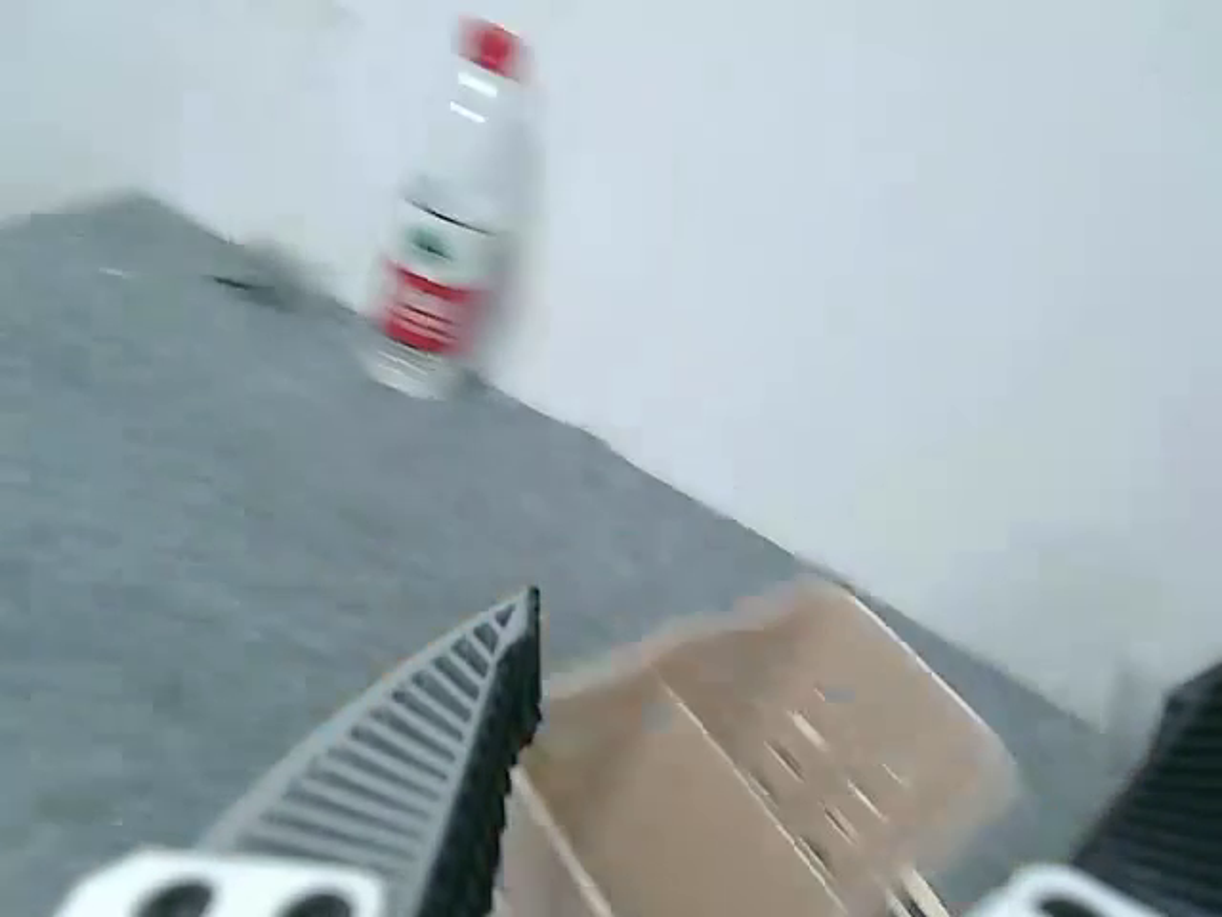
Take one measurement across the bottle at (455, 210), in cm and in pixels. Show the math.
Real span ~ 6.5 cm
Endpoints: (404, 196), (510, 225)
Span in pixels = sqrt((510 - 404)**2 + (225 - 196)**2) = 110 px
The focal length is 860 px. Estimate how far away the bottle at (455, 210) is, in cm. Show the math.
Distance = focal length * real span / span in pixels = 860 * 6.5 / 110 = 50.8 cm
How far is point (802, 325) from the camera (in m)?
0.521
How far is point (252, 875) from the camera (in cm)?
7.4
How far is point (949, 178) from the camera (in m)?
0.463
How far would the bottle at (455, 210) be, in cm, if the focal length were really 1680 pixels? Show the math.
Distance = focal length * real span / span in pixels = 1680 * 6.5 / 110 = 99.3 cm
